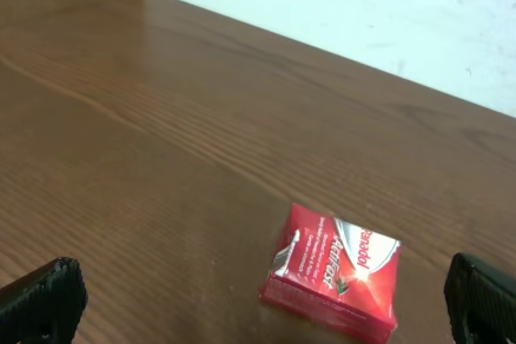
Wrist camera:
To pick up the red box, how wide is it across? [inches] About 3.1 inches
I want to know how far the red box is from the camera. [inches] About 9.8 inches
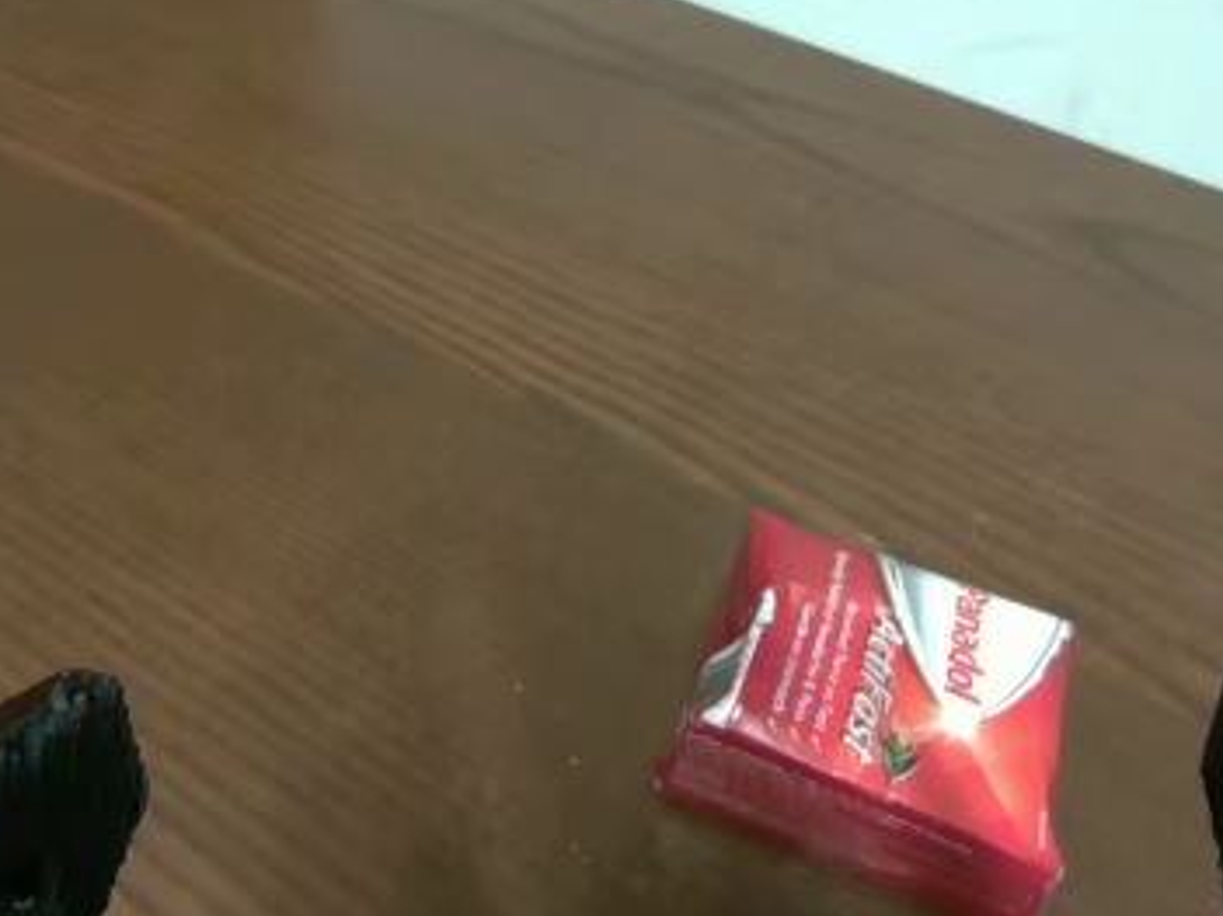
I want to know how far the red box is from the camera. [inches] About 9.8 inches
